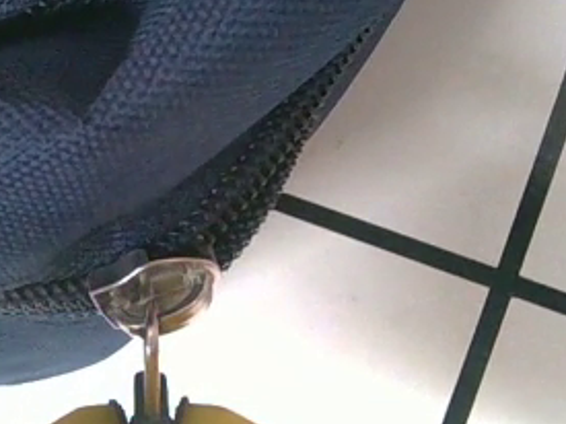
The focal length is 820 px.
Q: hey which is further back, point (470, 116) or point (159, 392)
A: point (470, 116) B: point (159, 392)
A: A
Q: what is distance of point (361, 309) to the camera
A: 9.7 cm B: 16.3 cm C: 5.8 cm
A: B
Q: Checking: how far is point (352, 85) from my camera right now?
A: 16.5 cm B: 33.4 cm
A: A
Q: how far away is point (398, 188) from the camera in this shot
A: 16.4 cm B: 28.5 cm
A: A
Q: What is the direct line distance between point (352, 85) and point (361, 309)?
A: 8.8 cm B: 4.4 cm
A: B
Q: Depth to point (272, 418), please.
A: 28.6 cm B: 16.2 cm
A: B
